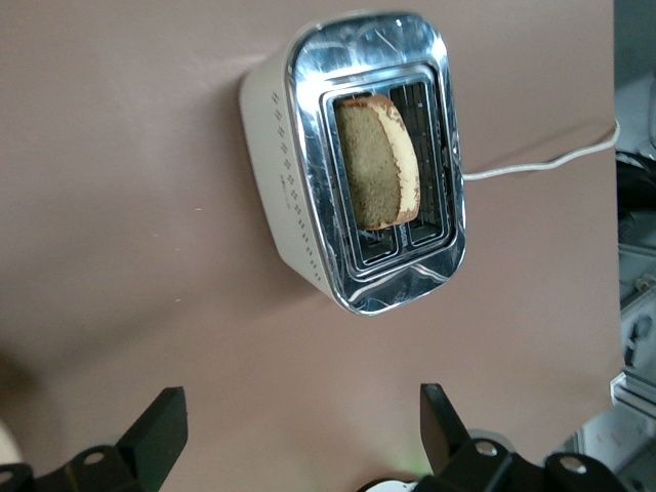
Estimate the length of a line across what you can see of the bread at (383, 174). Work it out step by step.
True span ≈ 10.0 cm
Edge pixels: (368, 97), (393, 226)
Span in pixels = √((393 − 368)² + (226 − 97)²) = 131 px
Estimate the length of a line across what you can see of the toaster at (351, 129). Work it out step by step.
True span ≈ 24.1 cm
Edge pixels: (332, 20), (385, 310)
Span in pixels = √((385 − 332)² + (310 − 20)²) = 295 px
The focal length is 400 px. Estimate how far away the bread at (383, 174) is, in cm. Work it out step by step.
Depth = focal length × true span / span in pixels = 400 × 10.0 / 131 = 30.5 cm
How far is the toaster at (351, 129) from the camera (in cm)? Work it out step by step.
Depth = focal length × true span / span in pixels = 400 × 24.1 / 295 = 32.7 cm
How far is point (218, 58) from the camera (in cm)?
42.2
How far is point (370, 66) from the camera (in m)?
0.30
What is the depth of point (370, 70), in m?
0.30
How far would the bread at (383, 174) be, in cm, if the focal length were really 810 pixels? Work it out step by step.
Depth = focal length × true span / span in pixels = 810 × 10.0 / 131 = 61.8 cm
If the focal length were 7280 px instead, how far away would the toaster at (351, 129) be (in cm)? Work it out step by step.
Depth = focal length × true span / span in pixels = 7280 × 24.1 / 295 = 594.7 cm
